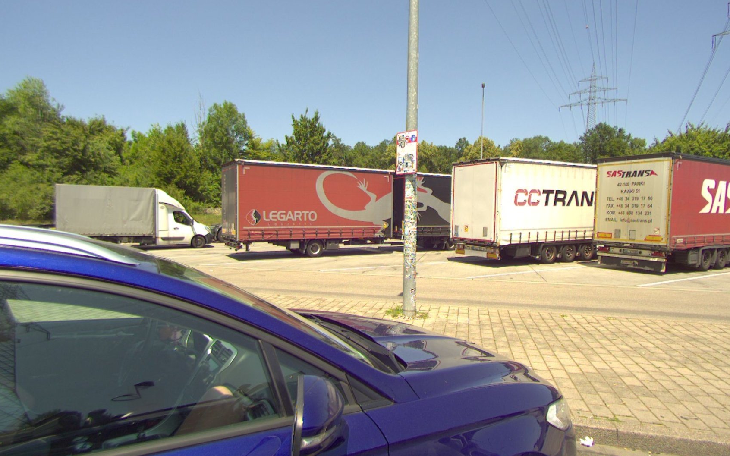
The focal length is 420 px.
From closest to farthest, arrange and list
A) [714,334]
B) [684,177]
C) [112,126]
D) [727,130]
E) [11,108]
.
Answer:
[714,334] < [684,177] < [727,130] < [11,108] < [112,126]

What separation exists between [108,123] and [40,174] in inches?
629

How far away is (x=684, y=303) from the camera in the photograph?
896cm

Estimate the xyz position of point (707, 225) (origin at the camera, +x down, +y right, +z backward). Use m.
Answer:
(-0.07, 12.81, -16.23)

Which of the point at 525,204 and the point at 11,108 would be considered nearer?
the point at 525,204

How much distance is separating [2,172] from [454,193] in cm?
3966

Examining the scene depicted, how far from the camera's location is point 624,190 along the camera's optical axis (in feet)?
51.2

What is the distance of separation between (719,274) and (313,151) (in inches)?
1481

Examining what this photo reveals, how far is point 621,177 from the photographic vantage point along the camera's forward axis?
15706mm

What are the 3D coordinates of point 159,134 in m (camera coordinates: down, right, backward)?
(-7.98, -18.29, -37.45)

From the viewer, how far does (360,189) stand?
20251 millimetres

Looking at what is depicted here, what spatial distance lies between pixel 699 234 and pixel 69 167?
42.5 metres

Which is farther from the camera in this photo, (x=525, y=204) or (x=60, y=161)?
(x=60, y=161)

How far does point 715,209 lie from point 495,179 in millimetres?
8535

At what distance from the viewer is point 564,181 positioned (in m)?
18.0

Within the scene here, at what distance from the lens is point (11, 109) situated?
140 feet

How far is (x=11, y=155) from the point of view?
41.9 m

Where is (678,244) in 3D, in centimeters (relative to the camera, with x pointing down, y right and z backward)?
(56, 1082, -1494)

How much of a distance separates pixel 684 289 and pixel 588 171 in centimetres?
872

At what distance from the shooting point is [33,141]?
35909 mm

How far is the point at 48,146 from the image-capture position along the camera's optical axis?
3610 centimetres

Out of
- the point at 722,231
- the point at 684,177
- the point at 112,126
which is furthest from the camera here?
the point at 112,126

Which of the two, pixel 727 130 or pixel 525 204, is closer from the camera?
pixel 525 204
